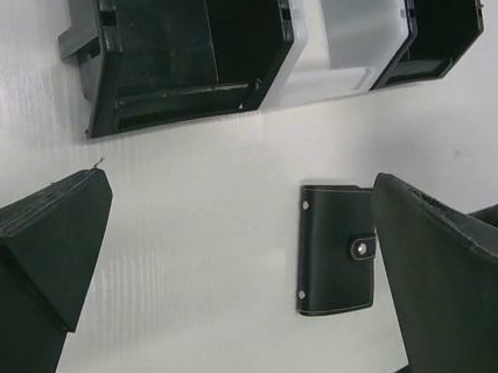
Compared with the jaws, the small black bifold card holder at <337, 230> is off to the right.
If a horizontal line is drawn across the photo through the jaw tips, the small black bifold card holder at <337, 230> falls below it.
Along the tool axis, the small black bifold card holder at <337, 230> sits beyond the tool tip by 9.5 cm.
